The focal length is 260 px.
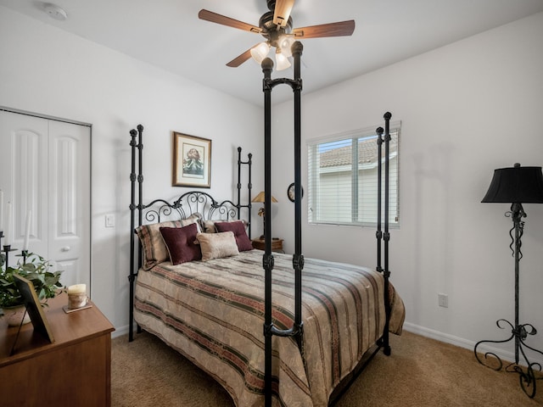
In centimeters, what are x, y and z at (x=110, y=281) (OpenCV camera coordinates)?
(-159, 77, 257)

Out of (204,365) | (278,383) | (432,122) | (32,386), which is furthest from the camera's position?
(432,122)

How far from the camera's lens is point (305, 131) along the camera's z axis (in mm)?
3695

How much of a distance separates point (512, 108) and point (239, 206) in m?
3.07

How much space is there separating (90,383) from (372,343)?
1.76 meters

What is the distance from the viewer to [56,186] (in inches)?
90.2

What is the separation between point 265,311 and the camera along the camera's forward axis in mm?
1296

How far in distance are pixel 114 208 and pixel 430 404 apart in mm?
3029

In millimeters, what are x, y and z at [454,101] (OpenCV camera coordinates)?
(1763, -986, 2508)

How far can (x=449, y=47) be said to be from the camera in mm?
2531

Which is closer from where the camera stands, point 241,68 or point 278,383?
point 278,383

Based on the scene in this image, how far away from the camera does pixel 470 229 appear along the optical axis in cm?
242

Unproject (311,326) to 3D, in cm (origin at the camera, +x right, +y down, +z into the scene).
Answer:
(22, 66, 140)

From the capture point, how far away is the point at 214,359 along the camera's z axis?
5.40 ft

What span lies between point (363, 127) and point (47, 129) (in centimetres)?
318

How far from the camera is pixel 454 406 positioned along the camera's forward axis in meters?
1.68

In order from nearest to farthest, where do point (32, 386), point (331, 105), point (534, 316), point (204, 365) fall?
point (32, 386), point (204, 365), point (534, 316), point (331, 105)

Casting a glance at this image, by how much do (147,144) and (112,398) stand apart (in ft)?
7.41

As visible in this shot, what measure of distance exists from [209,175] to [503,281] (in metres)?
3.24

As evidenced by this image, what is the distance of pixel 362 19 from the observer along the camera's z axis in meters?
2.18

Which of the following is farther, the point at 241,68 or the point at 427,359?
the point at 241,68

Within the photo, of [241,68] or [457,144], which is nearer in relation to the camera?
[457,144]

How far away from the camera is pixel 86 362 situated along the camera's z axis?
117 centimetres
